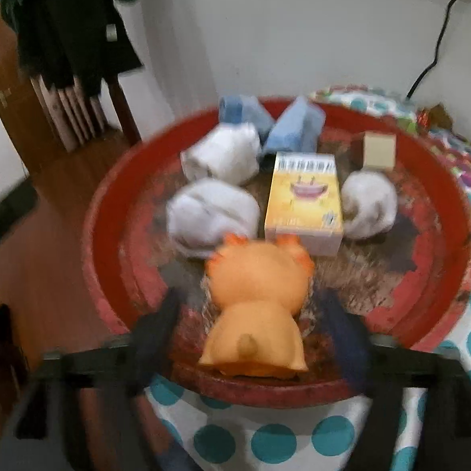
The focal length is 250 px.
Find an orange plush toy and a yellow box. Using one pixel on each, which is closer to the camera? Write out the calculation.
Orange plush toy: pixel (258, 308), depth ≈ 10.5 cm
Yellow box: pixel (304, 196), depth ≈ 16.9 cm
Comparison: 10.5 < 16.9
Closer to the camera: orange plush toy
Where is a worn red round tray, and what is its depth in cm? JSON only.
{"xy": [112, 212], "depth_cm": 20.0}
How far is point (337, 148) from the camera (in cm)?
26.1
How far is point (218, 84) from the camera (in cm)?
66.7
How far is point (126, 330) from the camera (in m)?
0.107
